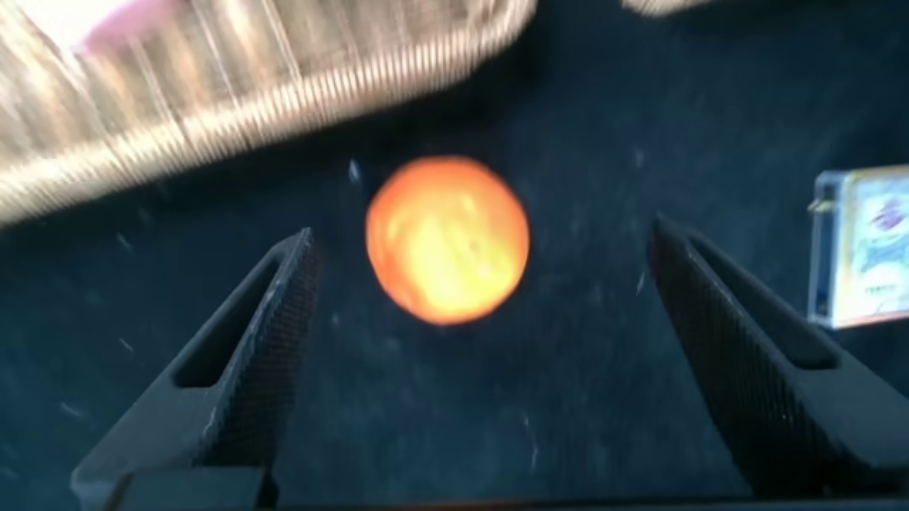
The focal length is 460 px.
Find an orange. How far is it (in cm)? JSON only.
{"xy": [446, 219], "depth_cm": 17.7}
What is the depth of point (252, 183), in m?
0.225
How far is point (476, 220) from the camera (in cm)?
17.9
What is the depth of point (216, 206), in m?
0.224
